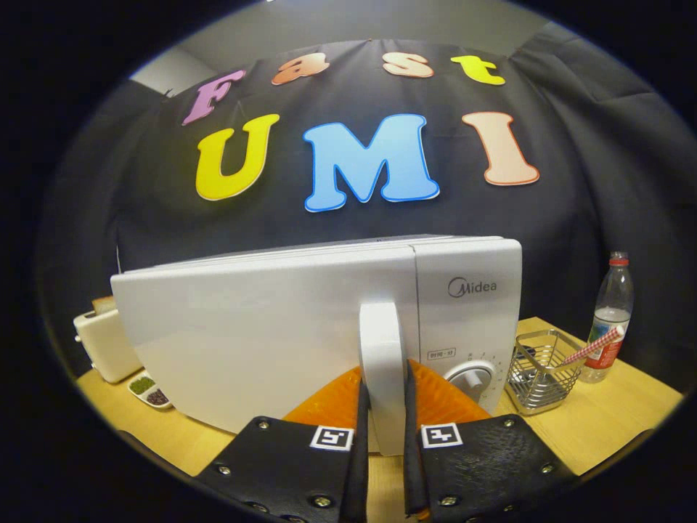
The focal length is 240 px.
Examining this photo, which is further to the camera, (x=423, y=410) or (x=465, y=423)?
(x=423, y=410)

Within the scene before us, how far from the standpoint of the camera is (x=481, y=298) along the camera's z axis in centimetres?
12.0

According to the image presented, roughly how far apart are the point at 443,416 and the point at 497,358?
0.083 meters

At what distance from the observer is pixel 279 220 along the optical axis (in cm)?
59.2

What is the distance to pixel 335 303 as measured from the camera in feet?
0.411

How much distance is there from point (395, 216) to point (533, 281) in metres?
0.386

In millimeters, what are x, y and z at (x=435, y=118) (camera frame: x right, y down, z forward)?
(217, -460, 515)

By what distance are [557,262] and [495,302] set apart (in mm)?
522

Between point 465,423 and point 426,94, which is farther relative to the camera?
point 426,94

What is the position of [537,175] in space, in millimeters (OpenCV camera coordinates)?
(475, -270, 434)

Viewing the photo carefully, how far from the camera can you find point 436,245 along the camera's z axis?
0.120m

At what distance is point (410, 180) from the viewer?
20.58 inches

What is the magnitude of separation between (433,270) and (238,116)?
896 mm

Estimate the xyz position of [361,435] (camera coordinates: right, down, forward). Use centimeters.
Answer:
(0.1, 7.1, 6.3)

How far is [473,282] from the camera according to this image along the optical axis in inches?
4.68

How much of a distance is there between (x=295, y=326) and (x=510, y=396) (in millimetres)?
297

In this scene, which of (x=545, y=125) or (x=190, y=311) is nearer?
(x=190, y=311)

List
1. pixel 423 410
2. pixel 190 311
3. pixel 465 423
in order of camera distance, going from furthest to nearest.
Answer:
pixel 190 311 → pixel 423 410 → pixel 465 423

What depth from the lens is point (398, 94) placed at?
0.542 metres

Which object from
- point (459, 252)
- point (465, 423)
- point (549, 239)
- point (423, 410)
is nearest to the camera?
point (465, 423)

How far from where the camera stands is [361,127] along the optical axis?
1.821 feet

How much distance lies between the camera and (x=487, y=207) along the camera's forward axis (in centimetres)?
47.4

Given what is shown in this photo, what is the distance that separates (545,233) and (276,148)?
2.519 ft
